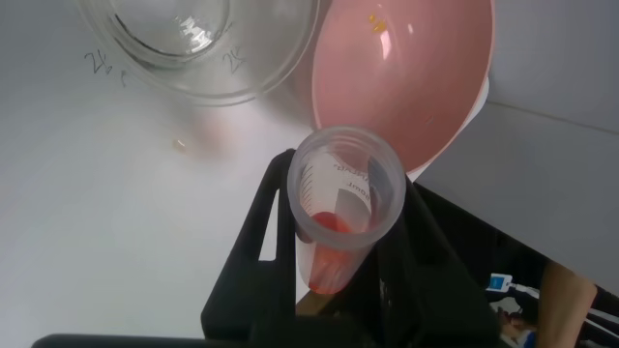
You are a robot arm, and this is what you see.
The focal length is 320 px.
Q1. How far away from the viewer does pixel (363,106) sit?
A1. 264 mm

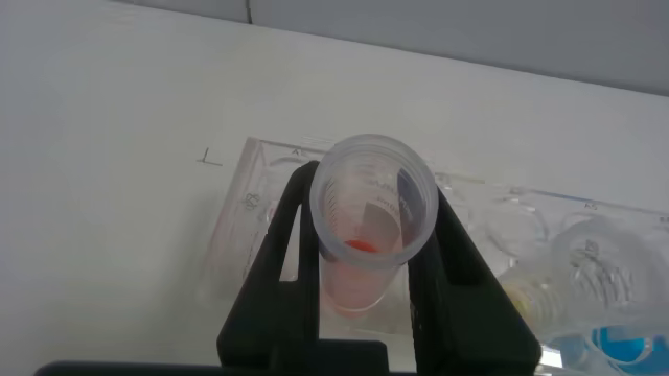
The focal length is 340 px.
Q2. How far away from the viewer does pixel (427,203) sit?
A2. 89 mm

